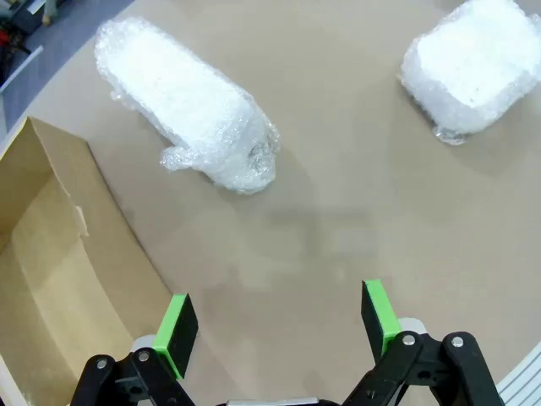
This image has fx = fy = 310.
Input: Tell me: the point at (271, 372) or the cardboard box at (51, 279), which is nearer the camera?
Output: point at (271, 372)
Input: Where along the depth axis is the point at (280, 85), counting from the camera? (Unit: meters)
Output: 0.263
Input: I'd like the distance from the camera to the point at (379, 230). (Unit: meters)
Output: 0.238
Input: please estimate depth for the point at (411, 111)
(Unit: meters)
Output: 0.243
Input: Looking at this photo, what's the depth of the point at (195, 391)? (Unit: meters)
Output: 0.246
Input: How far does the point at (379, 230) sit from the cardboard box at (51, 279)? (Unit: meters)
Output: 0.349
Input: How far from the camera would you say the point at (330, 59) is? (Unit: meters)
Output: 0.259
